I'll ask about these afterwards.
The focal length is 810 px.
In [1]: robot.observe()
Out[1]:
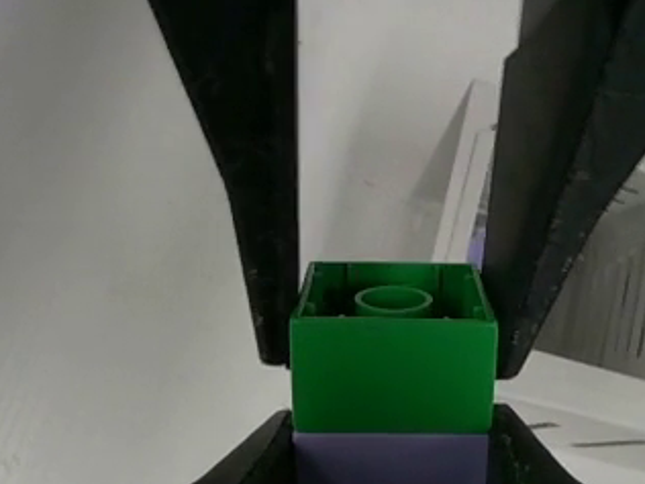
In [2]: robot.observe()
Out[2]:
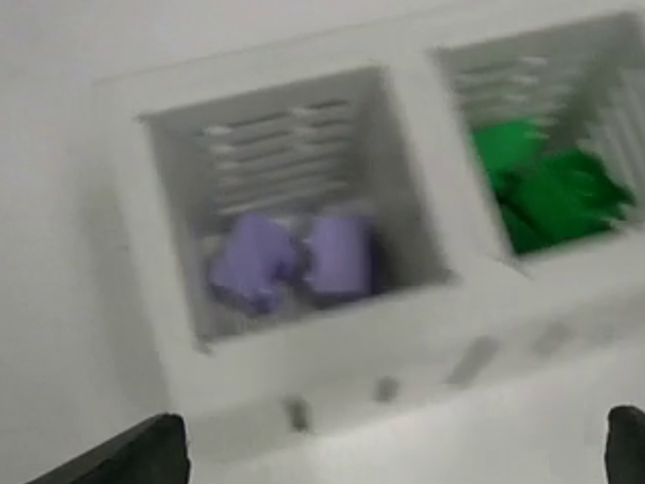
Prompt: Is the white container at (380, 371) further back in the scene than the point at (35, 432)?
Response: no

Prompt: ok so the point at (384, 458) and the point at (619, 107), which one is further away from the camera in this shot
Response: point at (384, 458)

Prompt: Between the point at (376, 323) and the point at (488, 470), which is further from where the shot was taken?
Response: point at (488, 470)

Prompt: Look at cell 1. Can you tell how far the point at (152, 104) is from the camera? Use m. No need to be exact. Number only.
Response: 0.41

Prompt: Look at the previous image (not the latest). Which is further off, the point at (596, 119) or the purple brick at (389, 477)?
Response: purple brick at (389, 477)

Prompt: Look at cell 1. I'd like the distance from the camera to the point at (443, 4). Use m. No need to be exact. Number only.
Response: 0.44

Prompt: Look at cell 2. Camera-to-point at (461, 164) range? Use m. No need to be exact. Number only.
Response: 0.24

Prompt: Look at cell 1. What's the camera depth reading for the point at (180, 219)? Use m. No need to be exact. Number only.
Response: 0.40

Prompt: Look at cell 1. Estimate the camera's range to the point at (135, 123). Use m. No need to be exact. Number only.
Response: 0.41

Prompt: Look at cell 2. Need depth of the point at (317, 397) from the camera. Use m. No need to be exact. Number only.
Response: 0.24

